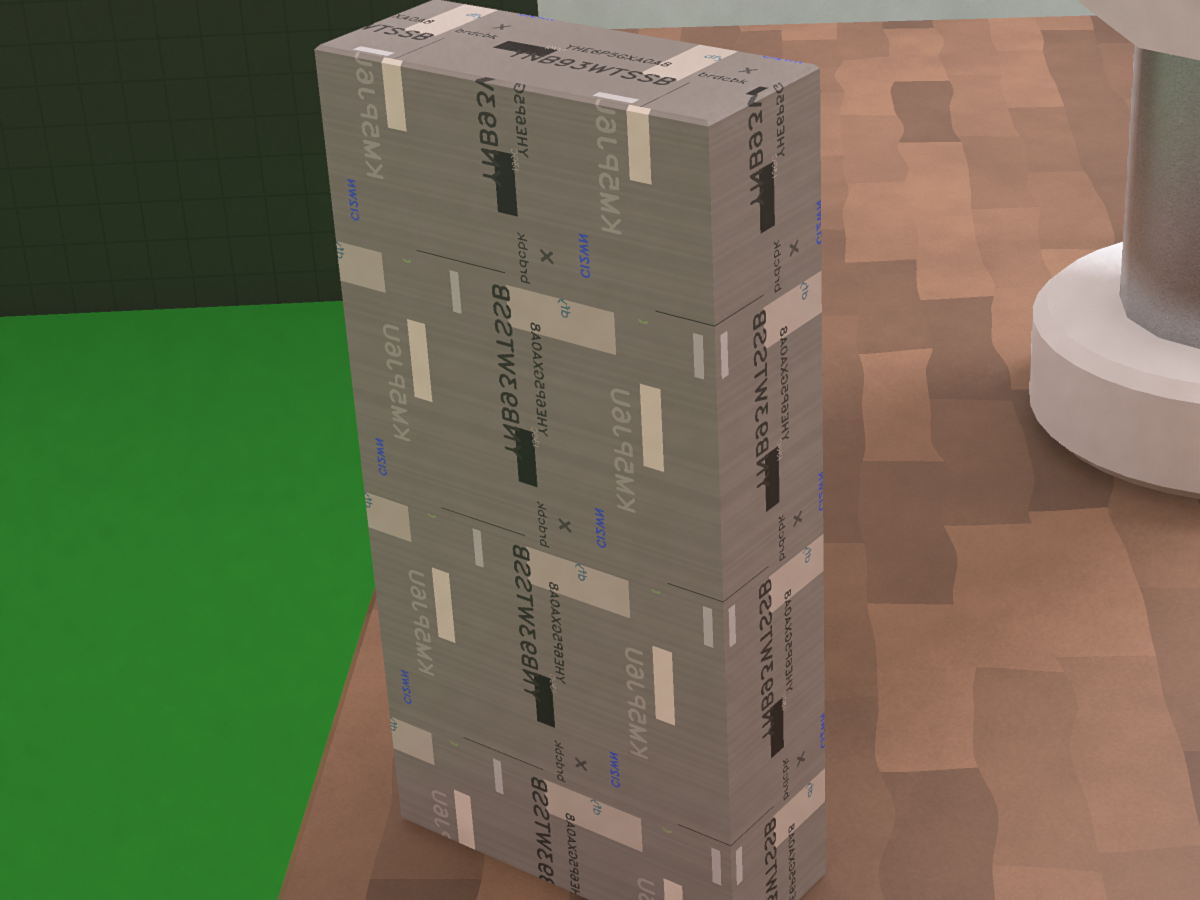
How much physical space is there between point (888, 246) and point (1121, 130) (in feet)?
0.485

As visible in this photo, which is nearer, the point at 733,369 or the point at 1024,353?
the point at 733,369

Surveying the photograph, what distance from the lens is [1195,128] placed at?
60.2 centimetres

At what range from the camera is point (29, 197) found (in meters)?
3.103

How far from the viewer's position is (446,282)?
433mm

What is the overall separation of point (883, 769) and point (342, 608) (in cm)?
194.7

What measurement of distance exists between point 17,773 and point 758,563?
1882mm

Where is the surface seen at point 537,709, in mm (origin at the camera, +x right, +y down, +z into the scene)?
(-13, 54, 467)

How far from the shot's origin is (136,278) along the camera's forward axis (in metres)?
3.158

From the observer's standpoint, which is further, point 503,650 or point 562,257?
point 503,650

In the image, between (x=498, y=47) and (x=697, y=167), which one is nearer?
(x=697, y=167)

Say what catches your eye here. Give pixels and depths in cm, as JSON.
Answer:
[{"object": "box", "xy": [591, 442], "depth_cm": 42.6}]

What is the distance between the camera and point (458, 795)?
0.495 m

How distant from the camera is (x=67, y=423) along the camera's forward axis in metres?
2.871

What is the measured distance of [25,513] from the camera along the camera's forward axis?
266.3cm

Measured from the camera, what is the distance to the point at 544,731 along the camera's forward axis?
46.9cm

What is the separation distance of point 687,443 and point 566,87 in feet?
0.221

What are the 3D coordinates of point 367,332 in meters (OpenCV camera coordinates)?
(-0.046, -0.023, 0.452)
